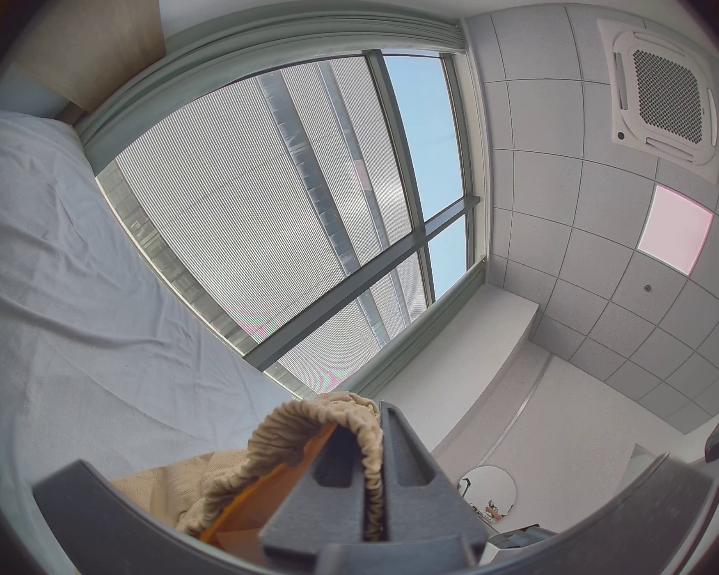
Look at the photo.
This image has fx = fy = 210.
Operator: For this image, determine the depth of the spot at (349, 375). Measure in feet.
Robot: about 6.0 ft
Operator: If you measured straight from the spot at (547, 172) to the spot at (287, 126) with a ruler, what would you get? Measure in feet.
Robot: about 6.6 ft
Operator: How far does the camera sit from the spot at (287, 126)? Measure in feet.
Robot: about 3.0 ft
